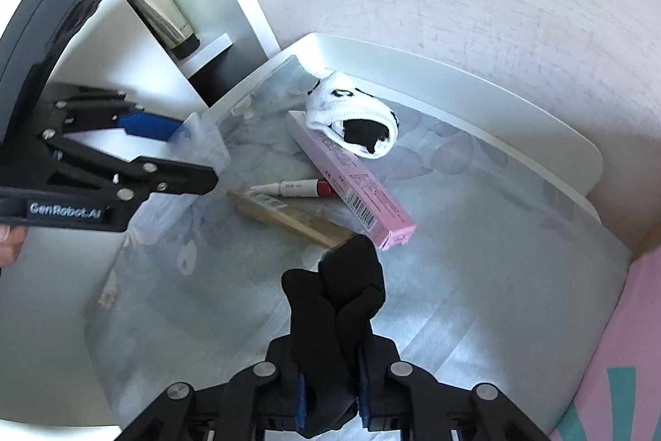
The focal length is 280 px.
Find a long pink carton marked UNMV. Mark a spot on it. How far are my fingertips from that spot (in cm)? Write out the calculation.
Where the fingertips would meet: at (330, 319), depth ≈ 12.9 cm
Long pink carton marked UNMV: at (384, 221), depth ≈ 14.8 cm
Forward = object depth − fingertip depth = 14.8 − 12.9 = 1.9 cm
Right of the fingertips ≈ 2.9 cm
Down from the fingertips ≈ -4.7 cm
Distance = √(forward² + right² + down²) = √(1.9² + 2.9² + (-4.7)²) = 5.8 cm
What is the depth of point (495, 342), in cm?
12.8
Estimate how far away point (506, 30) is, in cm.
9.7
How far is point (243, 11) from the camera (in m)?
0.183
